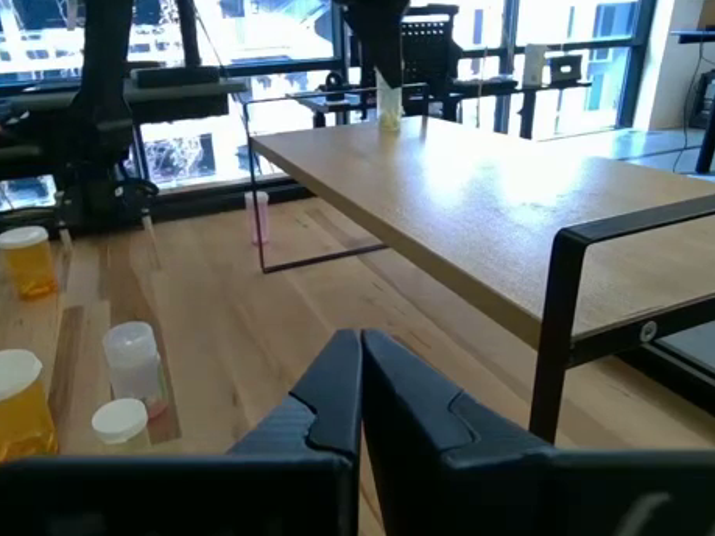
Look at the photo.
Query: Exercise: find the lateral displacement from the fingertips to the wide white cap at (128, 340).
Result: Left: 13.3 cm.
Query: how much further does the gripper need to advance to be level with the wide white cap at (128, 340)
Result: ~19.0 cm.
